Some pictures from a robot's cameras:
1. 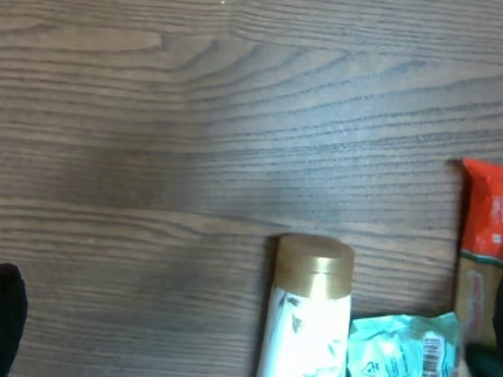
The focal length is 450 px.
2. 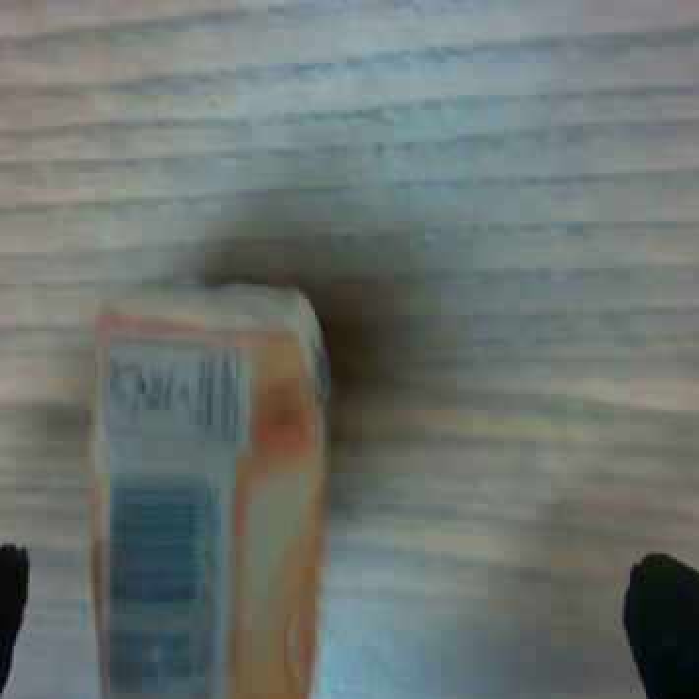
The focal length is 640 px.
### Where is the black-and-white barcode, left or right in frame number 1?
right

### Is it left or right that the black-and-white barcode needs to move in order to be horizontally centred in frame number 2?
right

